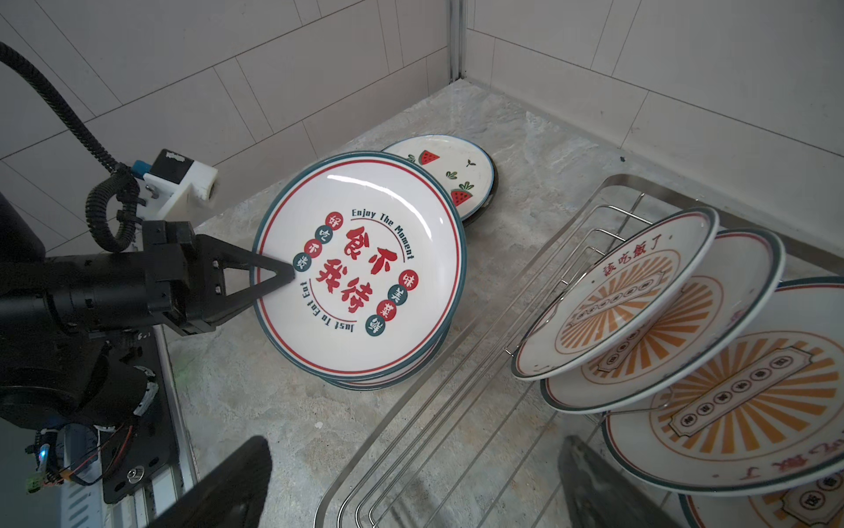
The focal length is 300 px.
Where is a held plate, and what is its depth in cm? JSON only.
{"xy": [360, 265], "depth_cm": 28.4}
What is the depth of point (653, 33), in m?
0.402
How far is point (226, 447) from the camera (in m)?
0.325
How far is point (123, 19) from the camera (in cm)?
38.7
